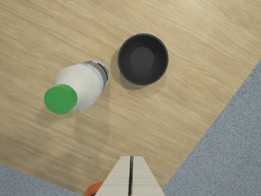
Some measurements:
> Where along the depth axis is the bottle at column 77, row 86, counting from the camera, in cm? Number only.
18.0
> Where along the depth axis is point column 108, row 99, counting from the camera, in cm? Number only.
33.3
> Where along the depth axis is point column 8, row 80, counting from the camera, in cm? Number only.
32.4
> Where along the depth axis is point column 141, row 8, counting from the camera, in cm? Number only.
28.0
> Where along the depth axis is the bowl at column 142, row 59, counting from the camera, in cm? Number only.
30.3
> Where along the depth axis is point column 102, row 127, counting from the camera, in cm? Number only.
35.4
